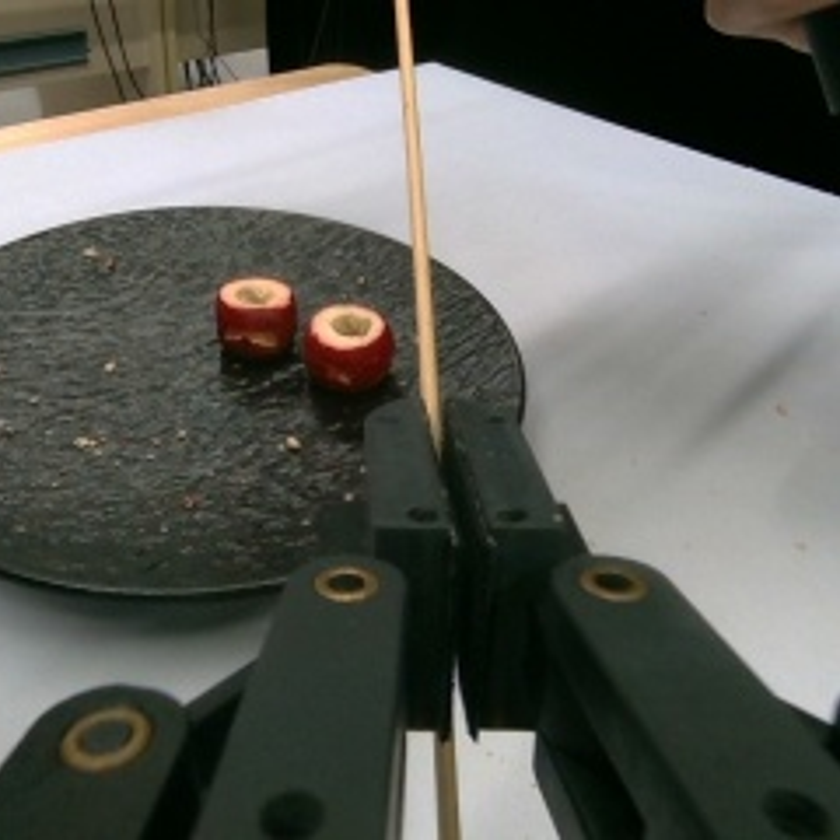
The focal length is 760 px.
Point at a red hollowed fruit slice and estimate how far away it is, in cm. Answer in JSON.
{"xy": [348, 337], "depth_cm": 25.7}
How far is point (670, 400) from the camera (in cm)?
28.3
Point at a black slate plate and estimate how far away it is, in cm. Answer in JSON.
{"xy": [75, 449], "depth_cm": 22.3}
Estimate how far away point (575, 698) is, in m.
0.07
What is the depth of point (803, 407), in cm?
28.4
